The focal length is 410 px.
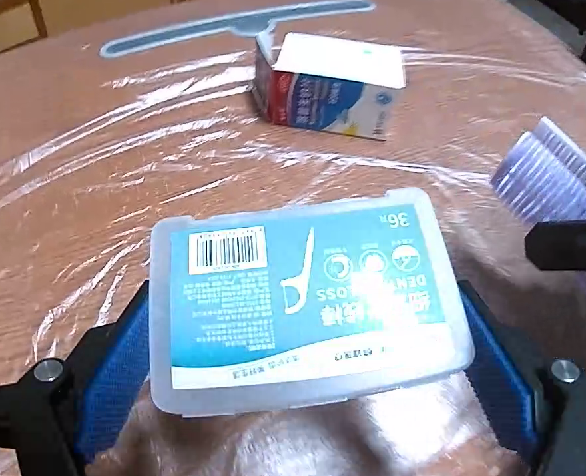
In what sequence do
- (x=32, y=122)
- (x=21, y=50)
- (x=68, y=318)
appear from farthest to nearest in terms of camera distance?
(x=21, y=50) > (x=32, y=122) > (x=68, y=318)

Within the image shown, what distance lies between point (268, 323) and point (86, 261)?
5.79 inches

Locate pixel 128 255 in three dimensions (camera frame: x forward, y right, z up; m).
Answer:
(0.207, -0.088, -0.011)

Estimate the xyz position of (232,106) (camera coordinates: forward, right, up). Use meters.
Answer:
(0.275, -0.043, 0.091)

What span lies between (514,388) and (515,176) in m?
0.096

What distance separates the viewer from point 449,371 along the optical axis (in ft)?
0.308

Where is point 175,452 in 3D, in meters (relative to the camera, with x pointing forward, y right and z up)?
(0.156, -0.051, -0.095)

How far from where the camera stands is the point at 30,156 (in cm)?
24.0

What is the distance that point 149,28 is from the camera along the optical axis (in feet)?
1.087

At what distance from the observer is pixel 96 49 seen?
1.024 ft

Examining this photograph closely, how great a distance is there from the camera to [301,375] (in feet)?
0.313

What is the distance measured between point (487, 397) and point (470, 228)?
159 millimetres

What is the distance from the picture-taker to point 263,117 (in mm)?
271

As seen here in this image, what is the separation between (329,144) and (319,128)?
14 millimetres

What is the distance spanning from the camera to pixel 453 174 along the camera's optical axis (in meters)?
0.252

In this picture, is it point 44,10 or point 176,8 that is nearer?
point 176,8

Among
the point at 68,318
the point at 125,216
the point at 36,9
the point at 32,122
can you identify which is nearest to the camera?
the point at 68,318

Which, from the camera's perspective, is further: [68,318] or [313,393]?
[68,318]

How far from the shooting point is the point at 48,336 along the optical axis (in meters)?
0.178

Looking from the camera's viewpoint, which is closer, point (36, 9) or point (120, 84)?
point (120, 84)

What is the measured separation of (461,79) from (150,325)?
1.060 ft

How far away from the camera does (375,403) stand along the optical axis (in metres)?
0.173
